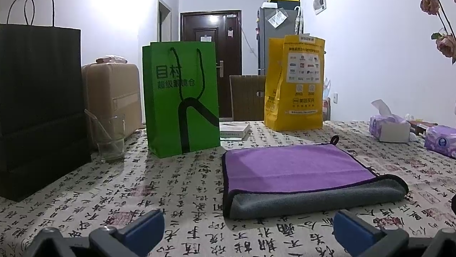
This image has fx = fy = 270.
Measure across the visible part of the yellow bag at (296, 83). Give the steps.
Actual size ≈ 19.1 cm
Edge pixels: (265, 82), (322, 84)
Size in pixels = √((322 - 265)² + (84 - 82)²) = 57 px
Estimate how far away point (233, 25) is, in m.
4.73
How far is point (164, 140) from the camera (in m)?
0.60
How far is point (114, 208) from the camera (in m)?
0.36
